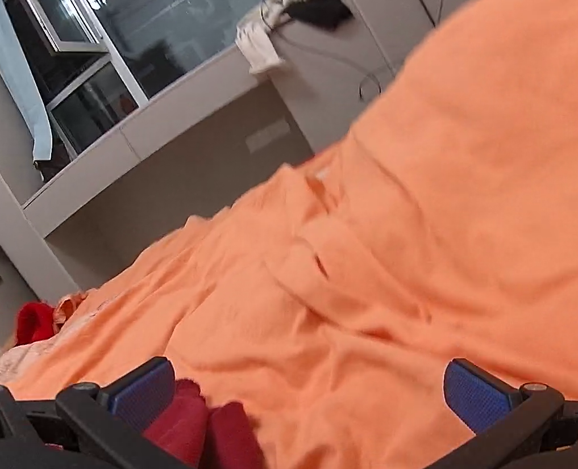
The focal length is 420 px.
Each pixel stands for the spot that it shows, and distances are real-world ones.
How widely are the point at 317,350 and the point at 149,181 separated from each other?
2.21m

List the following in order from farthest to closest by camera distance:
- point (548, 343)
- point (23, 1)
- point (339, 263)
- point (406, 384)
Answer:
point (23, 1)
point (339, 263)
point (406, 384)
point (548, 343)

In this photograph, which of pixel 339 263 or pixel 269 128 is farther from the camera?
pixel 269 128

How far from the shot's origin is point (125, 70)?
225.8 cm

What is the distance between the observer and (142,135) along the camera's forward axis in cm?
176.1

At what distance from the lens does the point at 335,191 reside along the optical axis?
0.55 m

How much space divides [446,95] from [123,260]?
240.7 centimetres

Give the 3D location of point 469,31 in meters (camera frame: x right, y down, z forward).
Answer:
(0.182, -0.213, 0.371)

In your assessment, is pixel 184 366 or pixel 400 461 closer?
pixel 400 461

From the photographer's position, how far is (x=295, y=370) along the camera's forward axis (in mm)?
314

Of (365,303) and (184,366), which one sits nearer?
(365,303)

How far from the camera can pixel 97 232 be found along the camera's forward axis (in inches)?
92.80

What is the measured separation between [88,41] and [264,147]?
1.23 meters

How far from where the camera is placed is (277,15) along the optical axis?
1.61 metres

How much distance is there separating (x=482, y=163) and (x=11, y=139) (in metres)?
2.40

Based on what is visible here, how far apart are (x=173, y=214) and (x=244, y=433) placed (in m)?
2.26

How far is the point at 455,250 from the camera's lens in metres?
0.29

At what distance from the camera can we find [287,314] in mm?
352

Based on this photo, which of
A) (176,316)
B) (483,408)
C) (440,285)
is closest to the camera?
(483,408)

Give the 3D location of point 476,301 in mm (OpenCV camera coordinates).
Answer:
(121, 42, 251)

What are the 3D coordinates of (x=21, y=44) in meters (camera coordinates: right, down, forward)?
(-1.700, -1.224, 2.084)

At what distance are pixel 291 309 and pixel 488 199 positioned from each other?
0.18 m

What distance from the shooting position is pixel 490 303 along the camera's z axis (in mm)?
241
